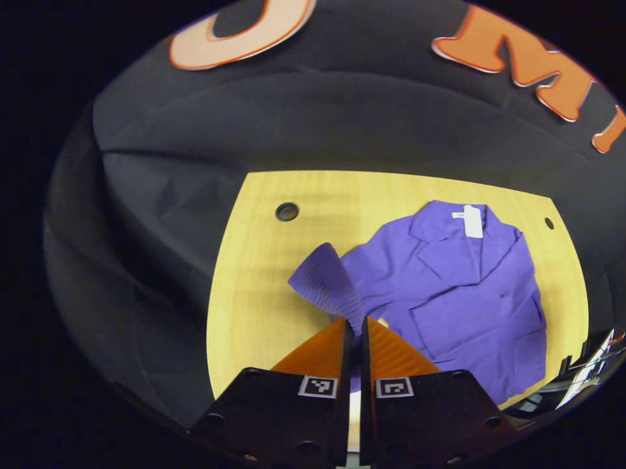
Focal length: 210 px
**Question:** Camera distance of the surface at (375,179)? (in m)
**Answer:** 0.518 m.

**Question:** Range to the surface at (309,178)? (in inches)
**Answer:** 21.2 in.

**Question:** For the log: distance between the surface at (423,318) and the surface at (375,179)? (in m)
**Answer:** 0.403 m.

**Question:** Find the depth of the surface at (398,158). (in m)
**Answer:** 0.437 m.

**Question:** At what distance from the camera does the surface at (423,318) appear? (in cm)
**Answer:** 30.6 cm.

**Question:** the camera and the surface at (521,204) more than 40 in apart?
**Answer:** No.

